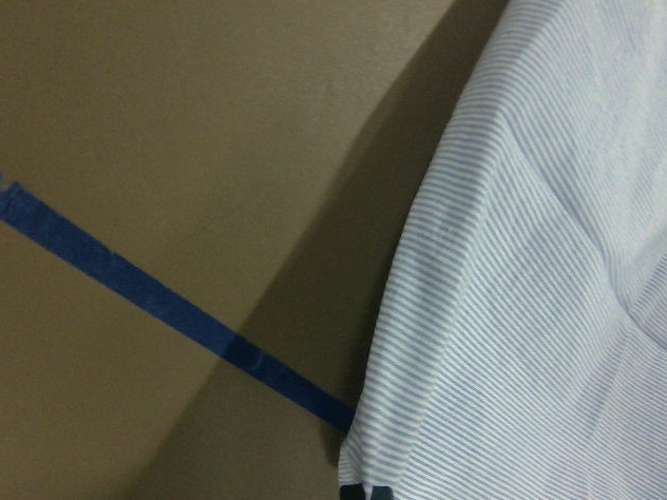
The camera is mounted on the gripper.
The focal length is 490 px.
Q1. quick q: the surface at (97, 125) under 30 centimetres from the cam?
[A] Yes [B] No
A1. [A] Yes

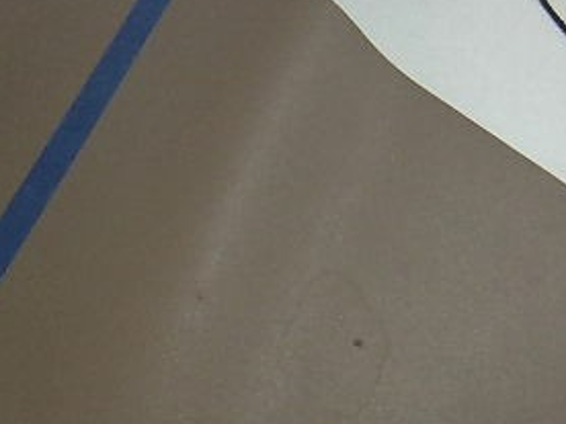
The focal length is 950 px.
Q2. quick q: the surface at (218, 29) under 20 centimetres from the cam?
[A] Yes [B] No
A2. [B] No

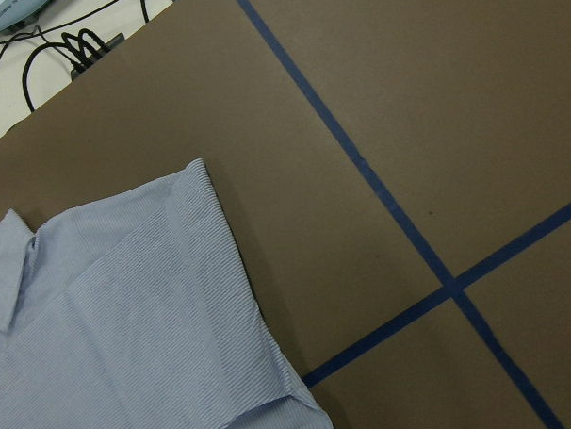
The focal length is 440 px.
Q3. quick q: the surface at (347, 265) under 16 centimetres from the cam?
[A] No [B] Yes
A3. [A] No

